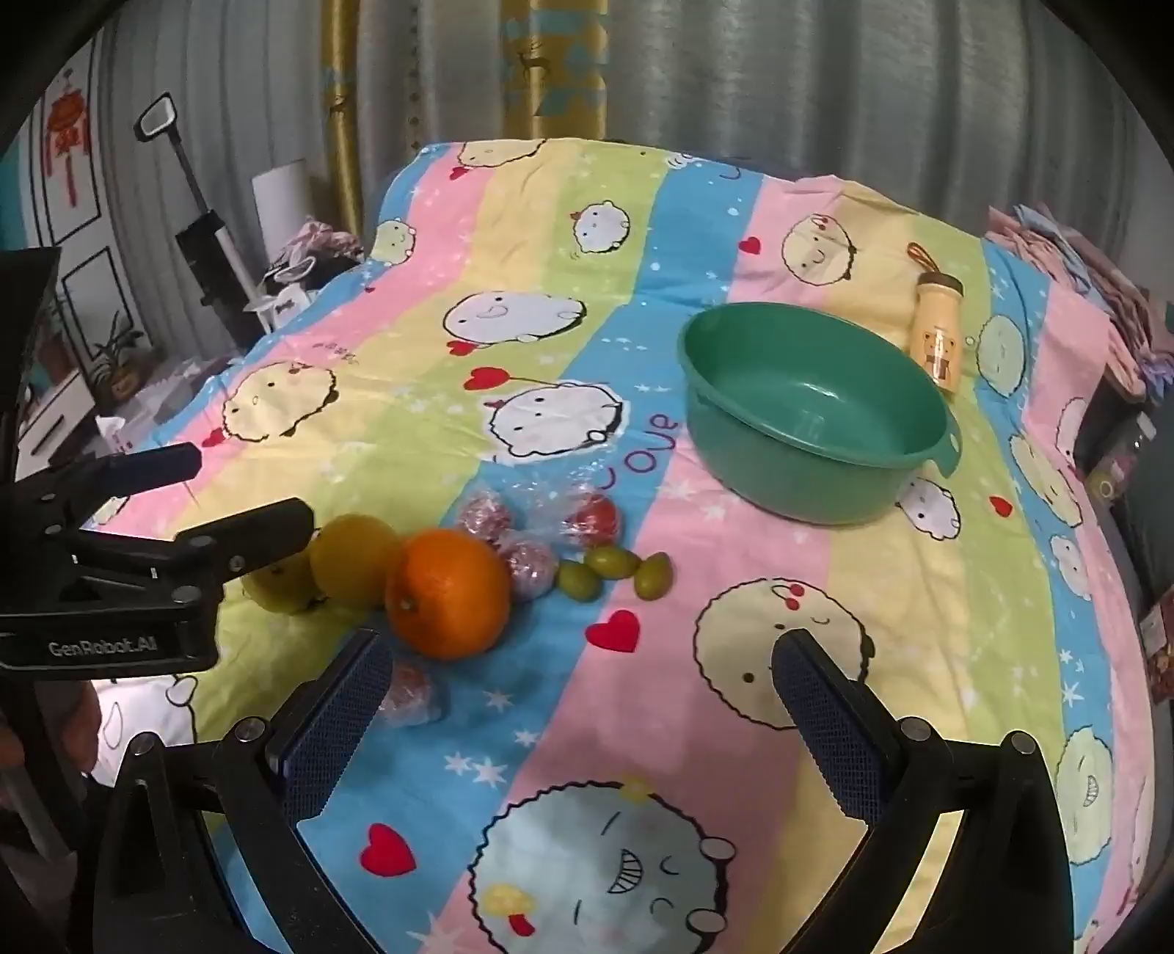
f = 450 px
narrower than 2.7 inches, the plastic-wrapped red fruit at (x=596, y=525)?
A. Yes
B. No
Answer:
A
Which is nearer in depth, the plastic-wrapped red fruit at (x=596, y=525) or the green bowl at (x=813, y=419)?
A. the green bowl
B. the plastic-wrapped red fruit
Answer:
B
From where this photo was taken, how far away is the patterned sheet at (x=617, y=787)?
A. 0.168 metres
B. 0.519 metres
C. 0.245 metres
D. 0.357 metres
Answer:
A
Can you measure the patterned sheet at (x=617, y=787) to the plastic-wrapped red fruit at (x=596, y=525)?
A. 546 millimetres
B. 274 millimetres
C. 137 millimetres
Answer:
C
